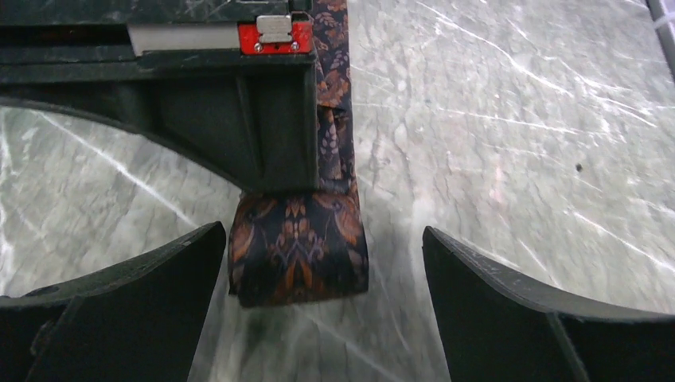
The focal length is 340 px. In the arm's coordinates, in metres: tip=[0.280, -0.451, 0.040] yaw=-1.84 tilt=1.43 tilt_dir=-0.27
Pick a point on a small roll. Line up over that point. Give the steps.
Small roll: at (298, 247)
Going straight down, the gripper lands at: (322, 233)
Gap right in the picture ≈ -0.008 m
Gap up in the picture ≈ -0.016 m
Picture right, in the arm's axes = (cos(yaw), sin(yaw)) = (cos(-1.84), sin(-1.84)) = (-0.266, -0.964)
Picture up, in the arm's axes = (-sin(yaw), cos(yaw)) = (0.964, -0.266)
Move = gap right × picture right + gap up × picture up = -0.008 × (-0.266, -0.964) + (-0.016) × (0.964, -0.266) = (-0.013, 0.012) m
New position = tip + move = (0.280, -0.451) + (-0.013, 0.012) = (0.267, -0.439) m
Distance to move = √((-0.013)² + 0.012²) = 0.018 m
Lined up before moving (within 0.02 m)? 0.018 < 0.02, so yes
